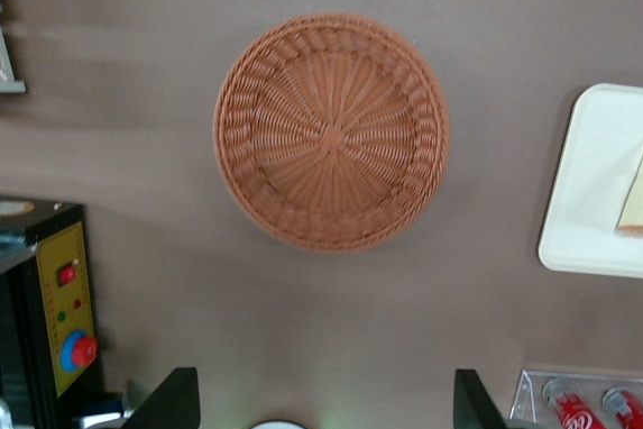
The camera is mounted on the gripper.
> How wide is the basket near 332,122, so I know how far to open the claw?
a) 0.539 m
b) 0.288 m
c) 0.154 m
b)
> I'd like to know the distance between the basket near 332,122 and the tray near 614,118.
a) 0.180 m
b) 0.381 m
b)
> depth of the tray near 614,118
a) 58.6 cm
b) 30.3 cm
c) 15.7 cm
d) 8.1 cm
a)
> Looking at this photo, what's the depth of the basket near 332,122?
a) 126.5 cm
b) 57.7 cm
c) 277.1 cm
b)
